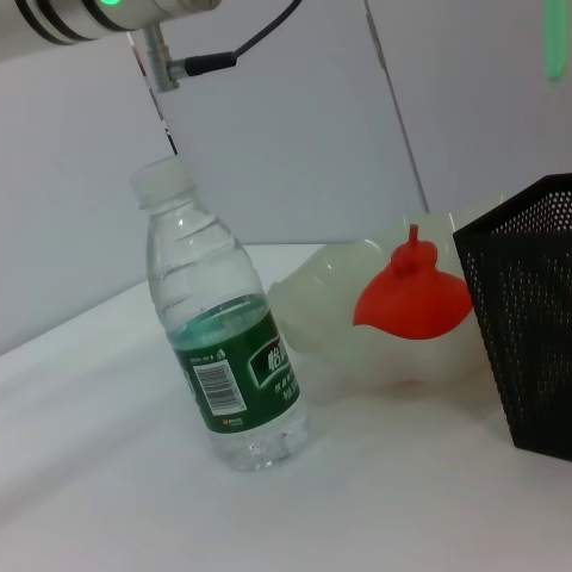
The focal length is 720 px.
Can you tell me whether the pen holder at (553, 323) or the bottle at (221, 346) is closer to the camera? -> Closer: the pen holder
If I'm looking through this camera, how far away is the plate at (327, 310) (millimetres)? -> 522 mm, roughly.
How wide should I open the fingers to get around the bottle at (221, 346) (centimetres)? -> It measures about 5.8 cm.
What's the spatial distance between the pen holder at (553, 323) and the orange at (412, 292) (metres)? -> The distance is about 0.140 m.
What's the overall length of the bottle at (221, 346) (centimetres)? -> Best guess, 17.8 cm.
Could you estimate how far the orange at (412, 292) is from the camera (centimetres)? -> Close to 42.9 cm.
